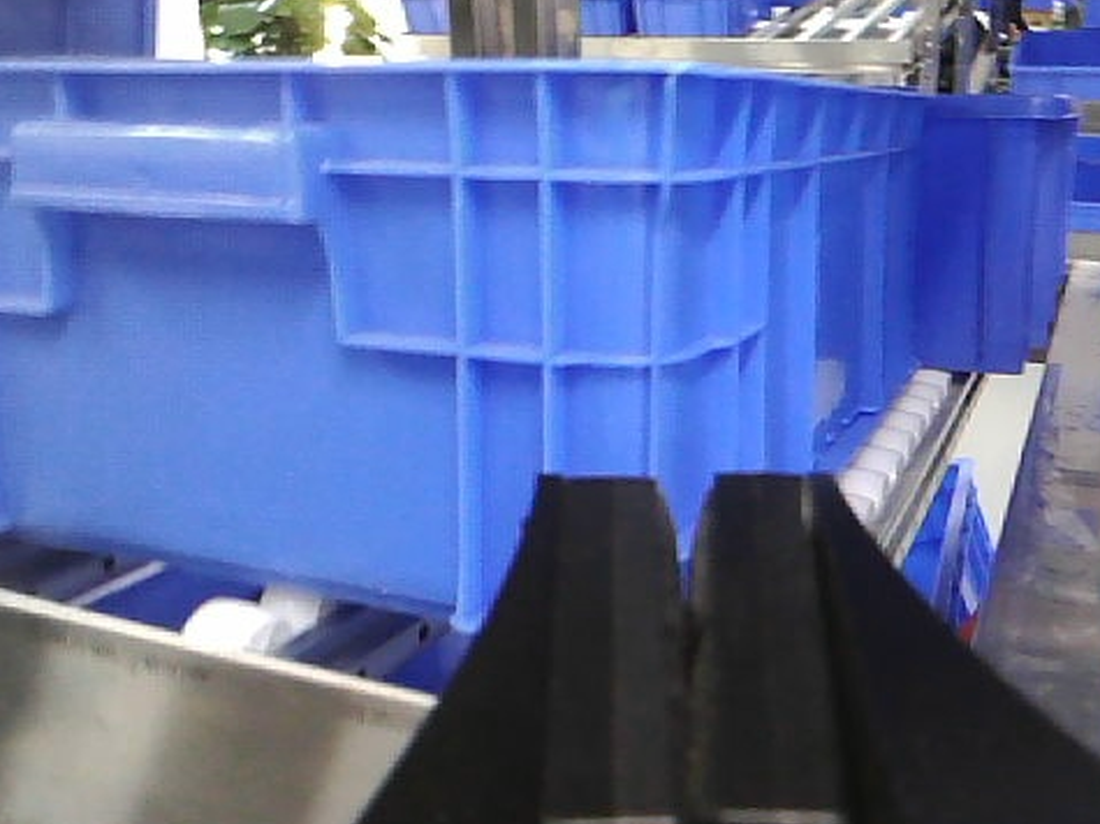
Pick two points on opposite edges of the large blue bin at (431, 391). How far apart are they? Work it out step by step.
Actual size ≈ 16.4 cm
Edge pixels: (431, 63), (431, 609)
Size in the image = 609 − 63 = 546 px
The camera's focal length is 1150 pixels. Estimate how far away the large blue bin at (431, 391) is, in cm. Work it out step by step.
Depth = focal length × actual size / size in the image = 1150 × 16.4 / 546 = 34.5 cm
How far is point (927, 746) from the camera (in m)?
0.073
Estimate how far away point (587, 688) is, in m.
0.082
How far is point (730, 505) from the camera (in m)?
0.108
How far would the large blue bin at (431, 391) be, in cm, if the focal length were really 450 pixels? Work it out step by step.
Depth = focal length × actual size / size in the image = 450 × 16.4 / 546 = 13.5 cm
